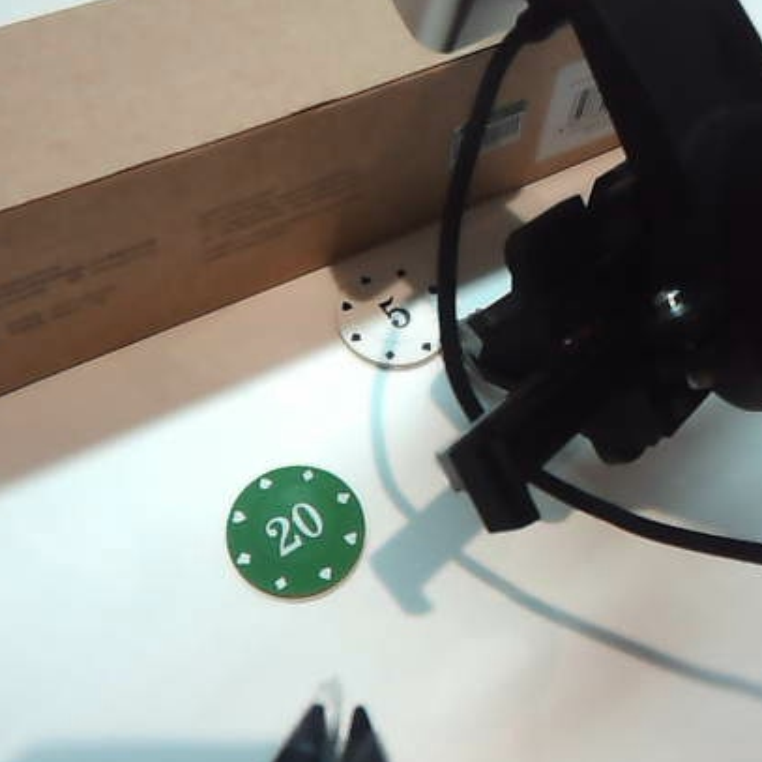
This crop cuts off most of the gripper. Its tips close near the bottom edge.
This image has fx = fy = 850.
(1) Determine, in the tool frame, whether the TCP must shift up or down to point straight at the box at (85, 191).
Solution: Up.
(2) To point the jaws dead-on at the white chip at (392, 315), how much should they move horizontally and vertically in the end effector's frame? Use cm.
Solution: Left 0.1 centimeters, then down 3.1 centimeters.
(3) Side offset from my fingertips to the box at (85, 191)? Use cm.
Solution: Left 7.3 centimeters.
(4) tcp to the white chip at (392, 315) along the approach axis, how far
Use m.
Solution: ~0.191 meters.
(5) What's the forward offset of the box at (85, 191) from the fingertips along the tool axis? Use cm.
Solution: ~14.2 centimeters.
